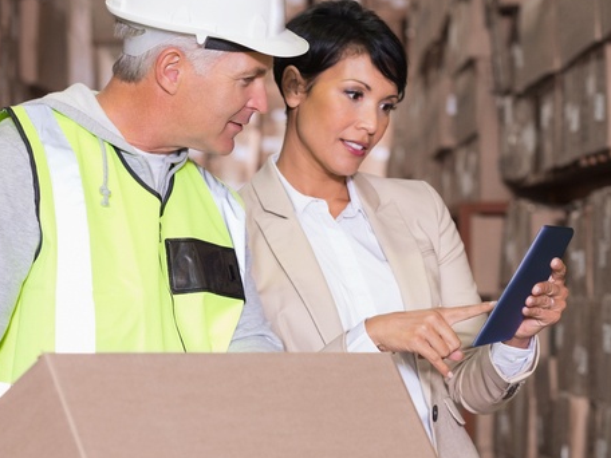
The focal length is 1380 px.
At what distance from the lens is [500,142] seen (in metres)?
5.57

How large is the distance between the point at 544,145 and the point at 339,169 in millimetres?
2495

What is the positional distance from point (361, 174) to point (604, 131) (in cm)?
151

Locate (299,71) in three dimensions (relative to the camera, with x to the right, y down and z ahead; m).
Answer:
(-0.01, -0.29, 2.54)

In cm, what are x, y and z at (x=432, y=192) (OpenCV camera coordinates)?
(24, -7, 267)

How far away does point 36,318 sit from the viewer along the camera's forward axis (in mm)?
1663

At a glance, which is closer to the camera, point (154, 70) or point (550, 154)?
point (154, 70)

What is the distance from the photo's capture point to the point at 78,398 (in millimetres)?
1242

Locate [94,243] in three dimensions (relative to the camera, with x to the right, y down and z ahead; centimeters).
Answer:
(-26, 2, 170)

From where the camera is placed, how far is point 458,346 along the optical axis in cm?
206

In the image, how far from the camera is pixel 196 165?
2.05m

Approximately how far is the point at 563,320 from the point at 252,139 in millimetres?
4668

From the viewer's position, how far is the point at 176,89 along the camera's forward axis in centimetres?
183

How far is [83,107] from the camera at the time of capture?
71.8 inches

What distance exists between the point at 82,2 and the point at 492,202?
279 centimetres

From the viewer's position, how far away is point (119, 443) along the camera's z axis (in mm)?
1248

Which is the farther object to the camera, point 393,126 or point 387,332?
point 393,126

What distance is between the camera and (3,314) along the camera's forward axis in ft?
5.28

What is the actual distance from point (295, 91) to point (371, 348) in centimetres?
60

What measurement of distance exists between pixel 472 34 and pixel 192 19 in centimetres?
396

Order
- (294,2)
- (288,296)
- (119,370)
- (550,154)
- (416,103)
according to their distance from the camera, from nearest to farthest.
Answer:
(119,370), (288,296), (550,154), (416,103), (294,2)

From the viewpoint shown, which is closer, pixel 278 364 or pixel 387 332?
pixel 278 364

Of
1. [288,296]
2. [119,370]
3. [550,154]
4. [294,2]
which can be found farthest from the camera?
[294,2]
